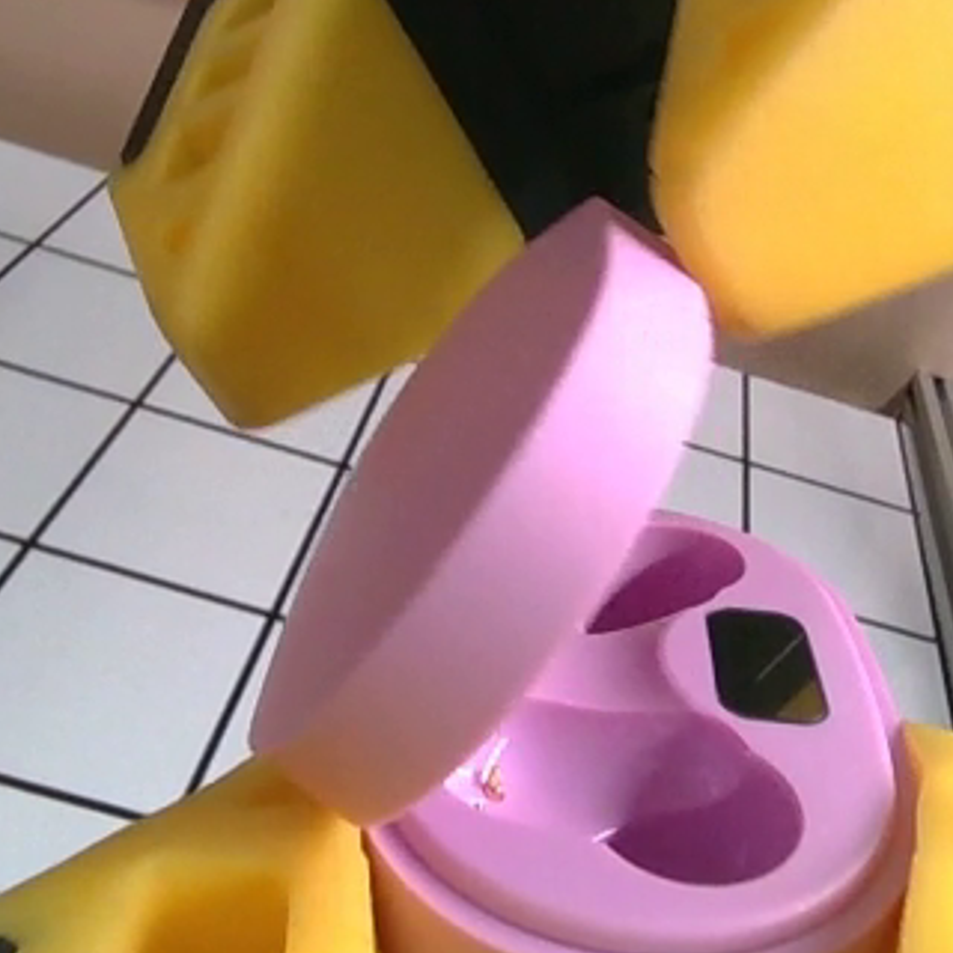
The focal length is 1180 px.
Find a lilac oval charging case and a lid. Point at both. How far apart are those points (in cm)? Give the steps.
Lilac oval charging case: pixel (600, 722), depth ≈ 8.6 cm
Lid: pixel (492, 510), depth ≈ 6.4 cm
Gap across the image ≈ 1.9 cm
Depth gap = 8.6 − 6.4 = 2.2 cm
Distance = √(gap across the image² + depth gap²) = √(1.9² + 2.2²) = 2.9 cm
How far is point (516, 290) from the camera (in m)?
0.09
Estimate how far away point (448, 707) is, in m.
0.07
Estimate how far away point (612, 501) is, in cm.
6.6
